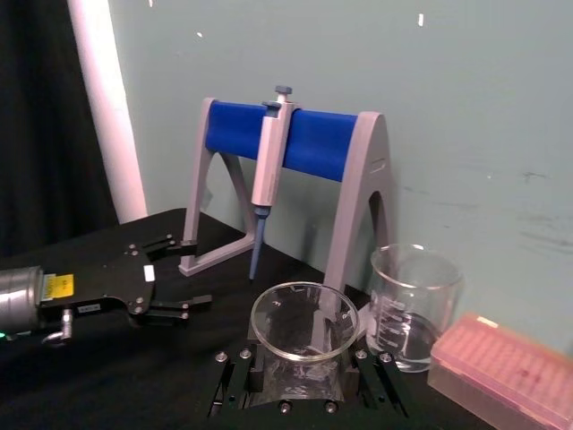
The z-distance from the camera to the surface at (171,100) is 31.0 in.
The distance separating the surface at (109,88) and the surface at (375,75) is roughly 29.8 in.
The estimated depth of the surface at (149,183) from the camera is 39.7 in.
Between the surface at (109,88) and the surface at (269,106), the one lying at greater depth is the surface at (109,88).
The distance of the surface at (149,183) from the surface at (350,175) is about 31.6 in.
